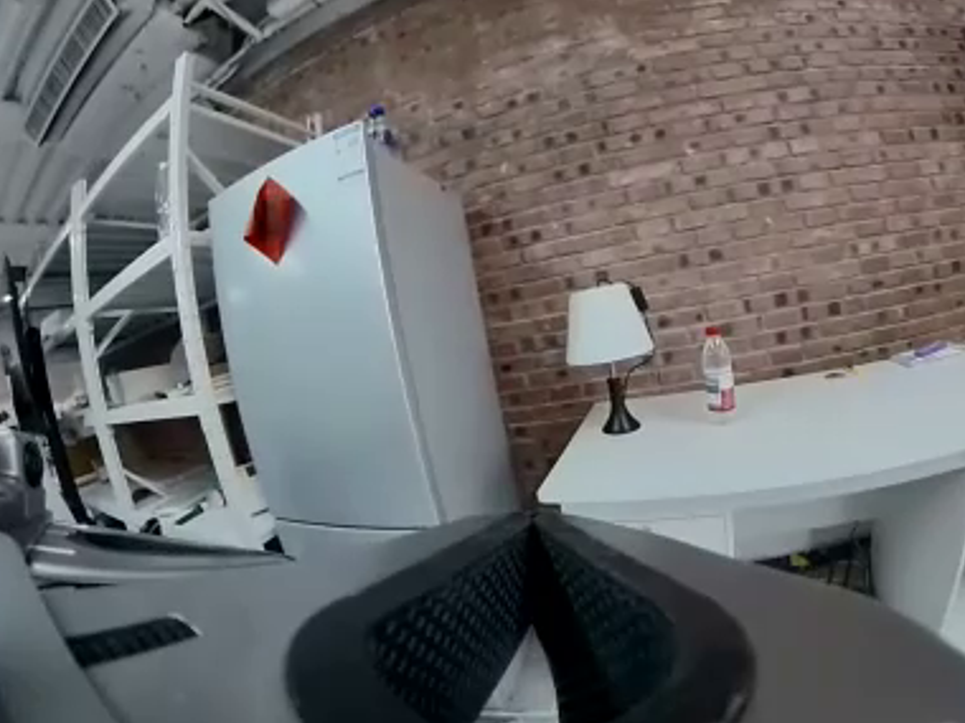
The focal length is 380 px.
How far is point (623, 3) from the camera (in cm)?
108.9
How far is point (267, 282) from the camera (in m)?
0.75
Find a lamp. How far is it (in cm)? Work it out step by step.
Location: (610, 333)
Edges: (567, 357), (643, 357)
Apparent size = 643 - 567 = 76 px
True size: about 17.2 cm
Distance from the camera = focal length * true size / apparent size = 380 * 17.2 / 76 = 86.0 cm
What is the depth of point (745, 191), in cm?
107.1
